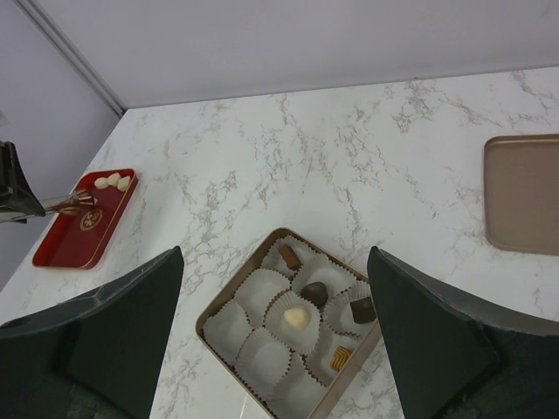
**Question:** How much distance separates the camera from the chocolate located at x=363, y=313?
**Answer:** 41.1 cm

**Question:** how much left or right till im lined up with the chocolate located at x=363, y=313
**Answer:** Right 10.6 cm

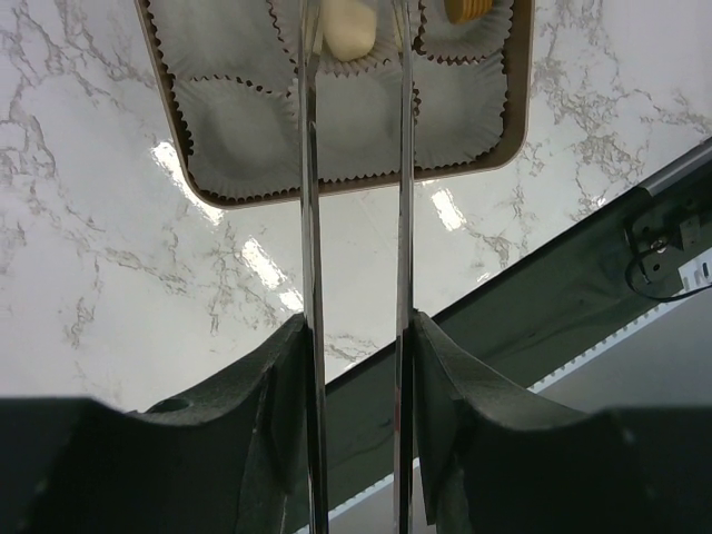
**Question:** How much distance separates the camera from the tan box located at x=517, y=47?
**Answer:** 23.1 cm

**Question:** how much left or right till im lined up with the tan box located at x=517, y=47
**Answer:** Right 8.5 cm

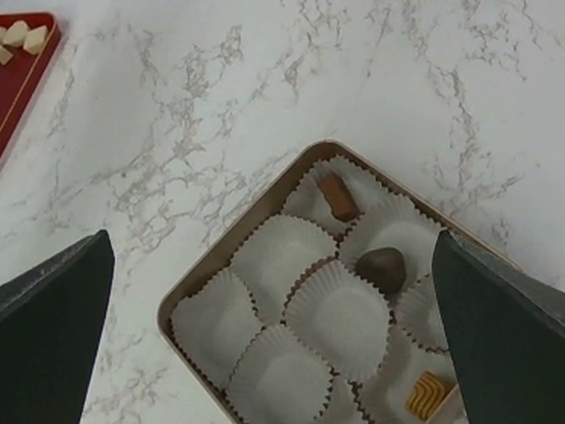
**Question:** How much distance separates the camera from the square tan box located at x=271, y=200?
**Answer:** 43.9 cm

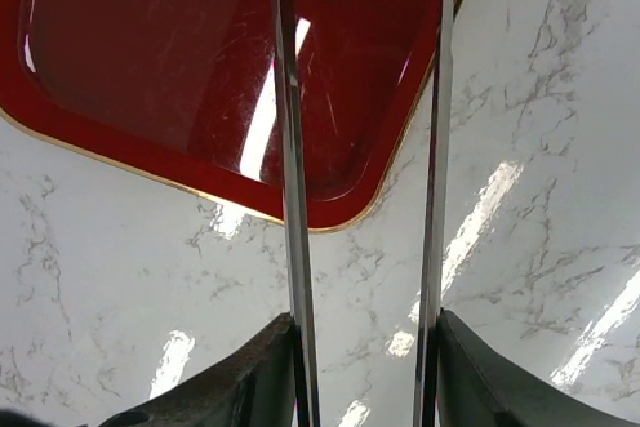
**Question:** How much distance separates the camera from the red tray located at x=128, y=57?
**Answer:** 20.6 cm

